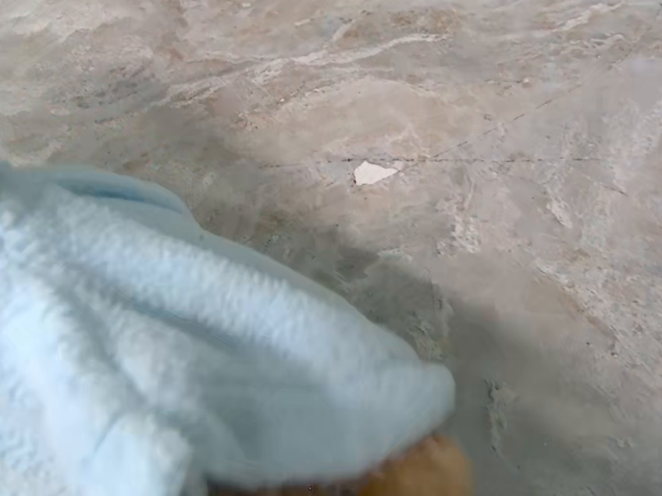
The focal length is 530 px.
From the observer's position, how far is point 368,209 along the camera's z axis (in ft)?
0.857

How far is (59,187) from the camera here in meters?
0.091

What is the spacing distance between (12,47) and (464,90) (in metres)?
0.356

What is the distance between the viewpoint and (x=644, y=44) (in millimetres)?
305

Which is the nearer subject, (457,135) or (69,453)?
(69,453)

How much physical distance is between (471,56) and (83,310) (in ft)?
0.952

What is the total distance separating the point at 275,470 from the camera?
82 millimetres

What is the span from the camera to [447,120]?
11.39 inches

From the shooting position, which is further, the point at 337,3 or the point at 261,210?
the point at 337,3

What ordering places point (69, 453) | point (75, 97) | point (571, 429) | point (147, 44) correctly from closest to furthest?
point (69, 453), point (571, 429), point (75, 97), point (147, 44)

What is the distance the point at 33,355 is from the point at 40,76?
367 millimetres

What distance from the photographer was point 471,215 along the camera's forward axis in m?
0.253

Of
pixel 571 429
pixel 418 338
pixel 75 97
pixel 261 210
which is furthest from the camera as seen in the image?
pixel 75 97

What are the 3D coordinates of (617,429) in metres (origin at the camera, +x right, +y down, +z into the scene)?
(0.094, 0.056, 0.198)

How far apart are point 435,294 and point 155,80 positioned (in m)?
0.234

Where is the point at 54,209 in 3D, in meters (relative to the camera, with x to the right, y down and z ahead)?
(-0.047, -0.006, 0.084)

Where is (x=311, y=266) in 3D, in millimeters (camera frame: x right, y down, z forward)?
(-10, 7, 245)

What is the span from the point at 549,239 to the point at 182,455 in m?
0.207

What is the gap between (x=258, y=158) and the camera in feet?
0.948

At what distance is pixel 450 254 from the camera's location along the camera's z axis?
24.2cm

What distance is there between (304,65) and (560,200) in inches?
6.55

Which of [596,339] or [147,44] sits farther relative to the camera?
[147,44]

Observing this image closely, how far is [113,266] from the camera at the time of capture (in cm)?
8.4
